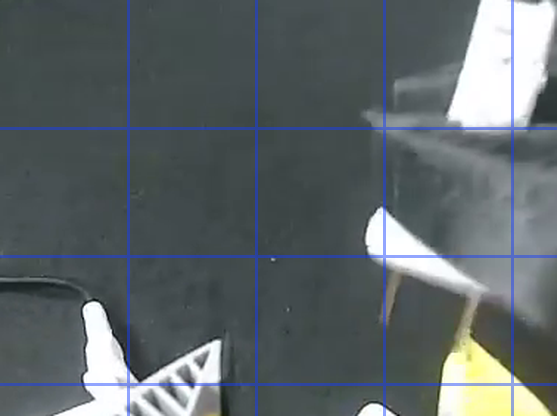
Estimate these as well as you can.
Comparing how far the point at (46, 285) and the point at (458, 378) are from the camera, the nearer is the point at (458, 378).
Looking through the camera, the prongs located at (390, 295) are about 25.5 cm away.
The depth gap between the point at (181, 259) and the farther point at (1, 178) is 4.2 cm.
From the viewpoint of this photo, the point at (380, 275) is 26.0 cm away.
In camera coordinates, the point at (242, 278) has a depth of 26.8 cm.
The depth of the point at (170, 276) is 27.3 cm.
